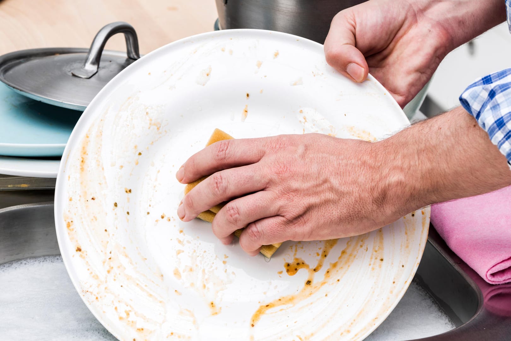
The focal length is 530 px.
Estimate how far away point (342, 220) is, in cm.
34.7
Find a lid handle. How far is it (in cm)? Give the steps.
Position in the image: (100, 45)
Opposite edges: (72, 74), (133, 28)
Size in the image = √((133 - 72)² + (74 - 28)²) = 76 px
Physical size ≈ 6.5 cm
Depth = focal length · physical size / size in the image = 530 · 6.5 / 76 = 45.3 cm
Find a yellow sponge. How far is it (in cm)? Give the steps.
Position in the image: (215, 209)
Opposite edges: (206, 145), (268, 257)
Size in the image = √((268 - 206)² + (257 - 145)²) = 128 px
Physical size ≈ 9.2 cm
Depth = focal length · physical size / size in the image = 530 · 9.2 / 128 = 38.1 cm
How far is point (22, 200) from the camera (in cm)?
44.1
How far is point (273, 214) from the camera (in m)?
0.36
